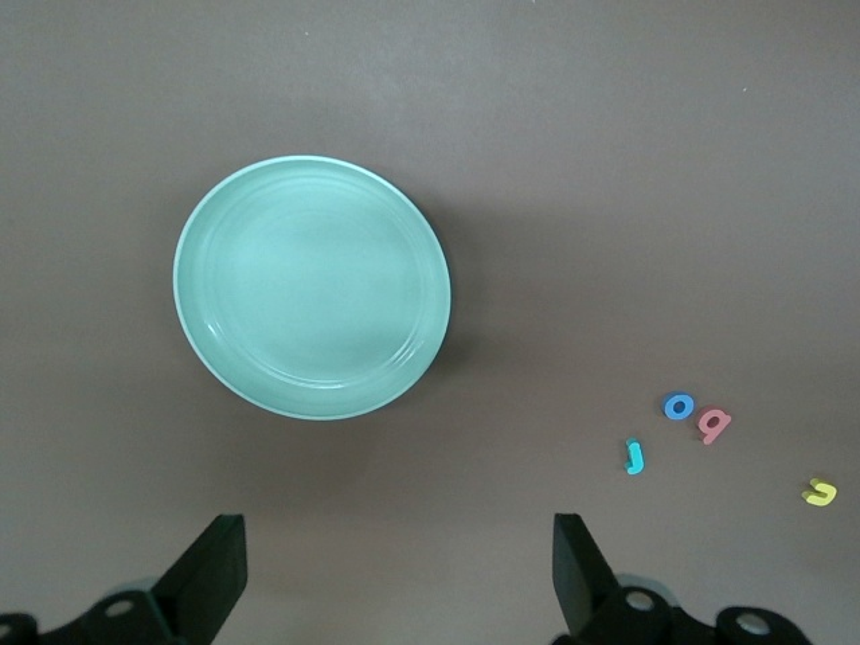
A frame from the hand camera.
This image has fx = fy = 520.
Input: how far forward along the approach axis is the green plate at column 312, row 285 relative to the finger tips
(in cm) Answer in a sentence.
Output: Looking down the gripper's axis, the fingertips are behind the green plate at column 312, row 285 by 23.8 centimetres.
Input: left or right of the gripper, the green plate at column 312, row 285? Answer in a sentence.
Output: With respect to the fingers, the green plate at column 312, row 285 is located on the left.
